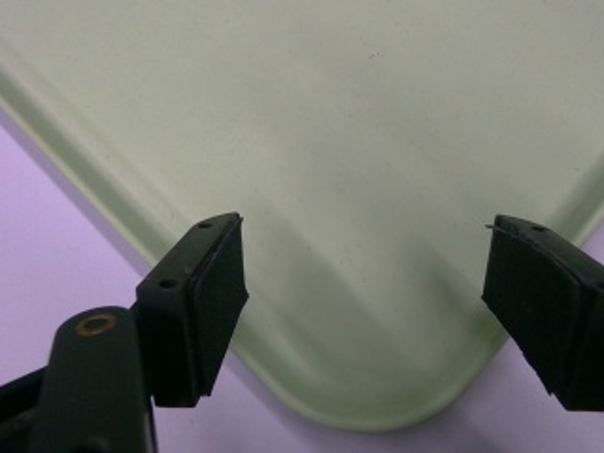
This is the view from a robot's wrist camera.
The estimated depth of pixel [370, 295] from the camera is 12.0 cm.
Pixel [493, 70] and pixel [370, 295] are 8.4 cm apart.
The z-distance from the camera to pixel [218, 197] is 13.5 cm.
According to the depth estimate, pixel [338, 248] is 12.5 cm from the camera.
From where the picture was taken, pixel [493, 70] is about 13.0 cm away.
